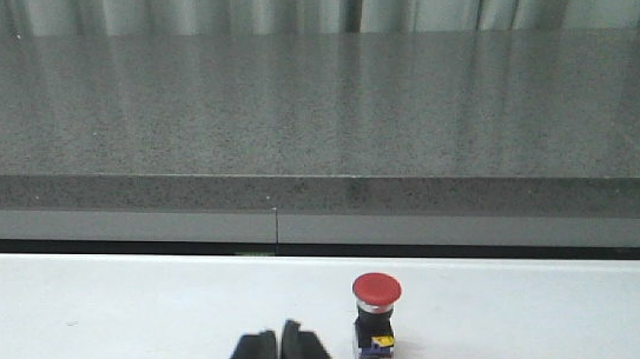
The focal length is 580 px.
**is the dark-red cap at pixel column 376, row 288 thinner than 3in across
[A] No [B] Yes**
[B] Yes

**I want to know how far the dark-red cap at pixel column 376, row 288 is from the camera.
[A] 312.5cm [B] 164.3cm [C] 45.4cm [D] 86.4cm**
[C] 45.4cm

